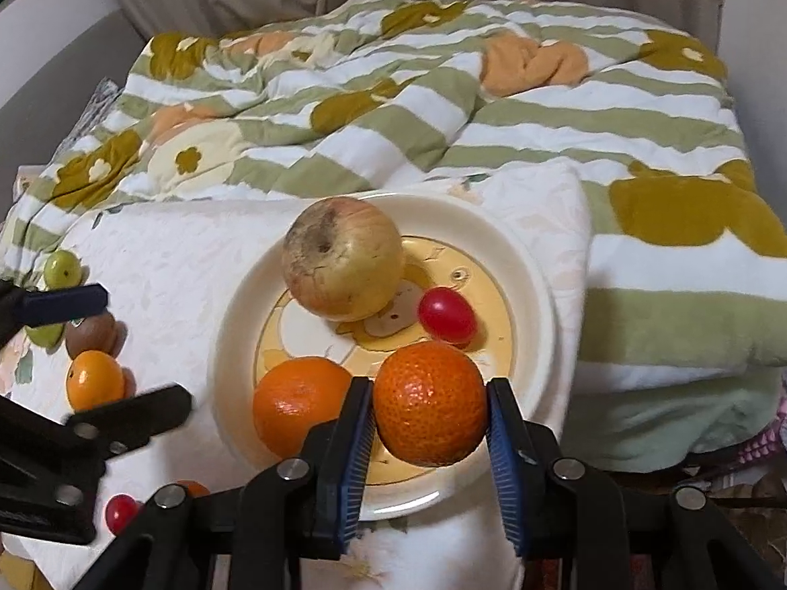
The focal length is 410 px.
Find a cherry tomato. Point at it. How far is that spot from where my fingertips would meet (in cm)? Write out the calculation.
Where the fingertips would meet: at (430, 401), depth ≈ 12.9 cm
Cherry tomato: at (445, 315), depth ≈ 21.7 cm
Forward = object depth − fingertip depth = 21.7 − 12.9 = 8.8 cm
Right of the fingertips ≈ 0.9 cm
Down from the fingertips ≈ -2.2 cm
Total distance = √(forward² + right² + down²) = √(8.8² + 0.9² + (-2.2)²) = 9.1 cm
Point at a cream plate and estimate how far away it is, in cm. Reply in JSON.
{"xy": [453, 242], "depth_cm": 26.5}
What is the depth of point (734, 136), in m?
0.502
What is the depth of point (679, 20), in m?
0.901
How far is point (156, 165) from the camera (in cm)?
76.0
